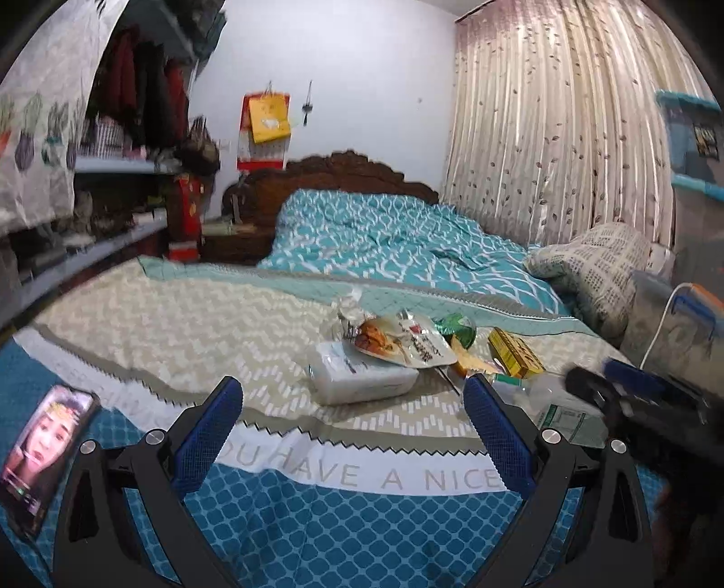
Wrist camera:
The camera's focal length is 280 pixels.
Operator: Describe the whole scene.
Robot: This is a bedroom seen from just above a patterned bedspread, with a small pile of packages and wrappers in the middle. Behind it are a carved wooden headboard, teal patterned bedding and a long curtain, with cluttered shelves to the left and plastic containers to the right. Two dark gripper fingers with blue pads reach in from the bottom.
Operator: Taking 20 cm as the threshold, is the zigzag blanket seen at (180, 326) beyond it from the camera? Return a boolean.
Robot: True
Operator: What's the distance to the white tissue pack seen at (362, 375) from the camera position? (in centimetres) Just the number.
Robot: 23.3
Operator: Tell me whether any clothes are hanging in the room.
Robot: Yes, on the left side.
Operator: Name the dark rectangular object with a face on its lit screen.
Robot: A smartphone.
